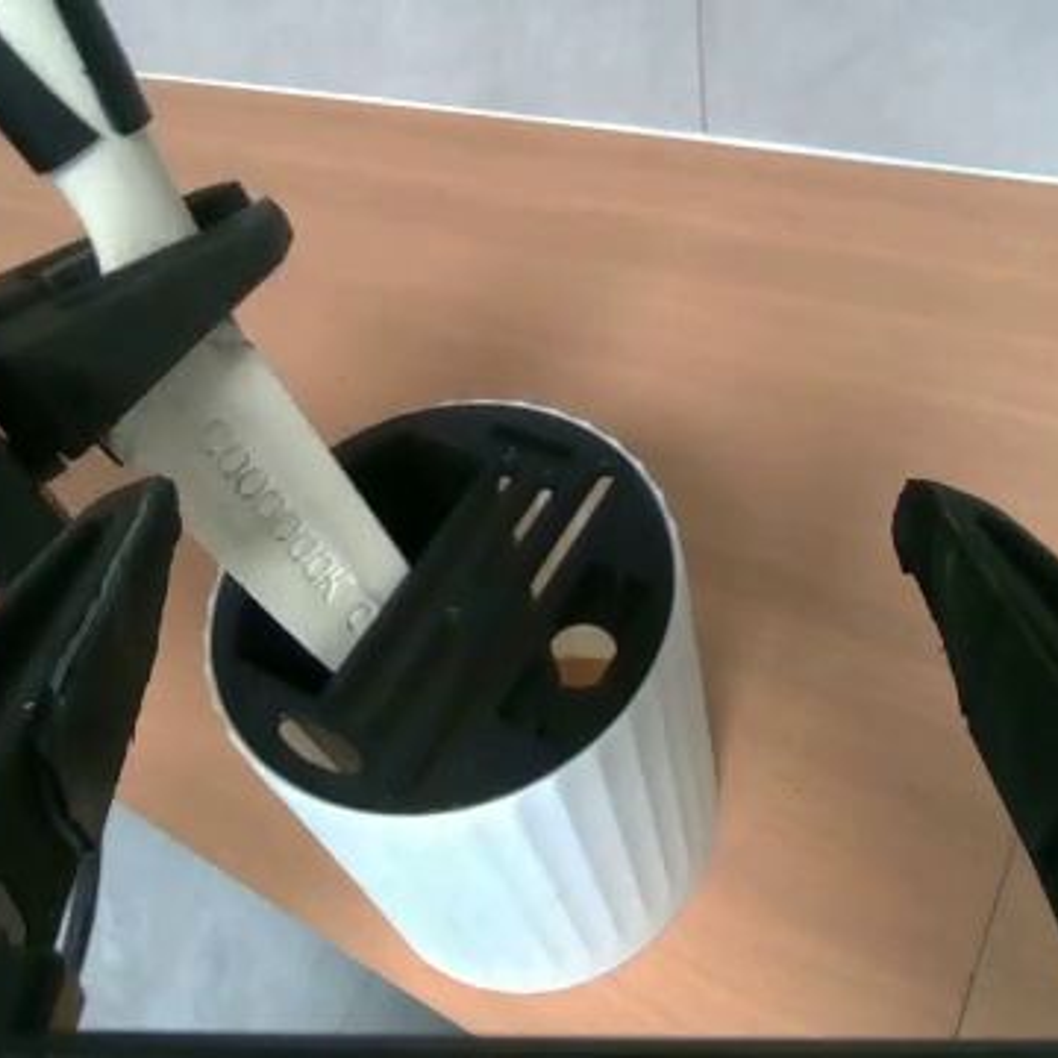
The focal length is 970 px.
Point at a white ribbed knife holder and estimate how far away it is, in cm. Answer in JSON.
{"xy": [518, 833], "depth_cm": 27.8}
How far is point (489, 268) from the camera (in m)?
0.722
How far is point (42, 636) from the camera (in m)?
0.096
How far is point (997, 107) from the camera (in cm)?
58.0
